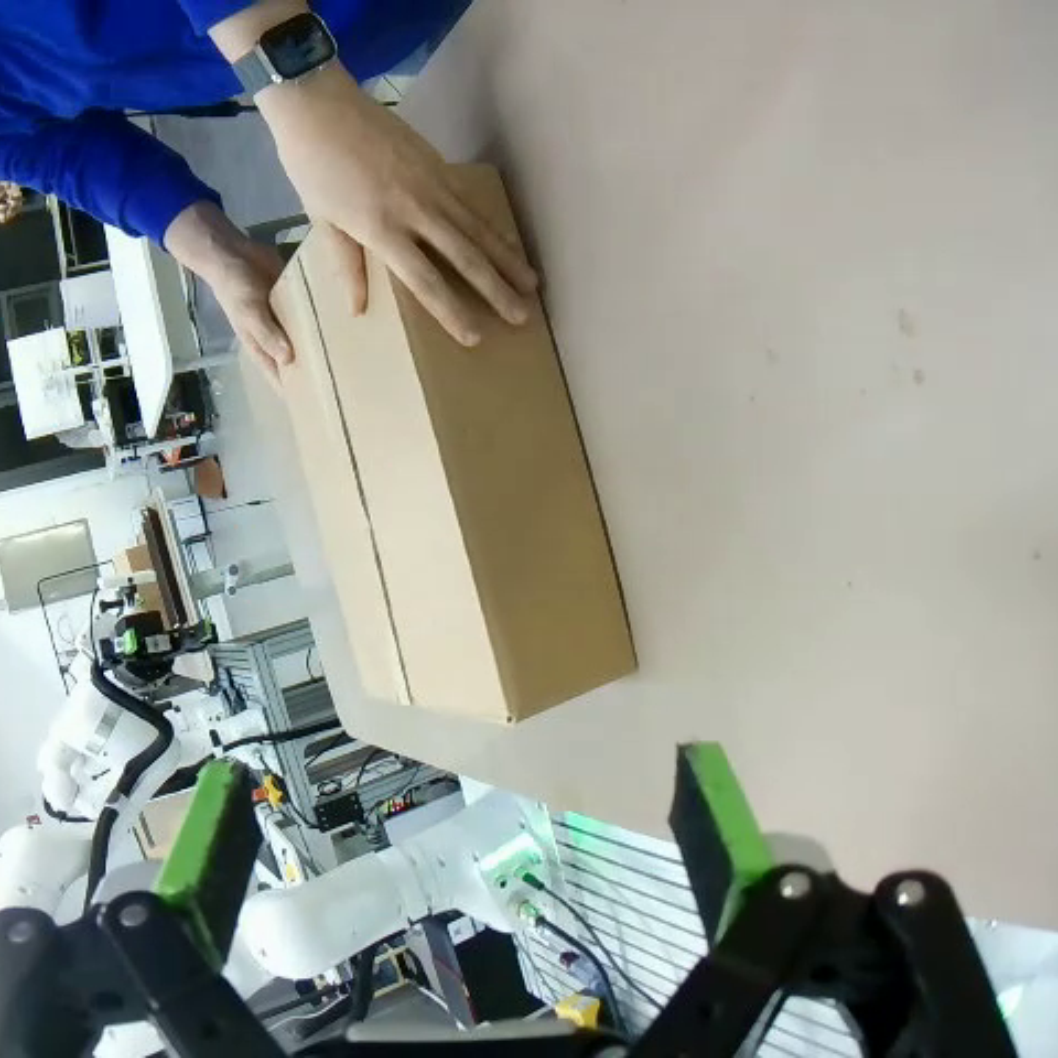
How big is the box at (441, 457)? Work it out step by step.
True size ≈ 27.0 cm
Endpoints: (392, 278), (514, 720)
Apparent size = √((514 − 392)² + (720 − 278)²) = 459 px
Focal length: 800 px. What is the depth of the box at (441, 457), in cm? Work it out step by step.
Depth = focal length × true size / apparent size = 800 × 27.0 / 459 = 47.1 cm
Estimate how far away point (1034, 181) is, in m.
0.209
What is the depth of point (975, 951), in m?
0.074
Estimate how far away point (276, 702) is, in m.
2.348
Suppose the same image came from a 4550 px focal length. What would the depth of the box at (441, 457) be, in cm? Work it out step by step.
Depth = focal length × true size / apparent size = 4550 × 27.0 / 459 = 267.6 cm
